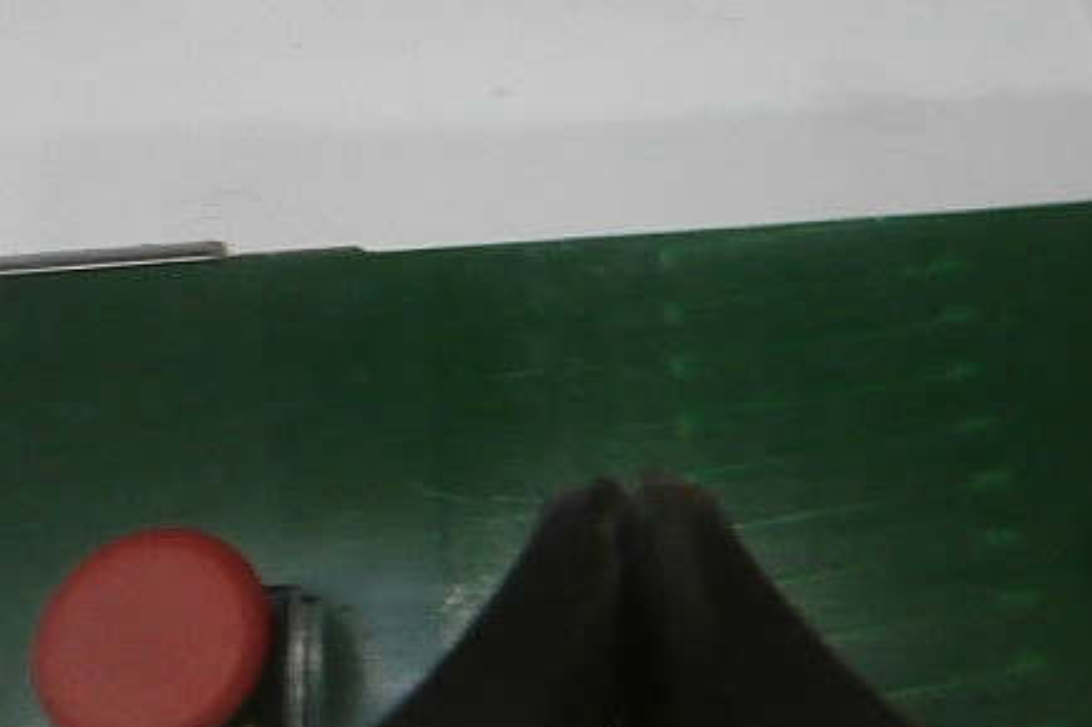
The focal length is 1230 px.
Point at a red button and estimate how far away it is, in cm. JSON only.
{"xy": [152, 642], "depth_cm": 21.4}
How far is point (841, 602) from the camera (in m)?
0.29
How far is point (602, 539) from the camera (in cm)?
10.7
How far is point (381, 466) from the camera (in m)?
0.30
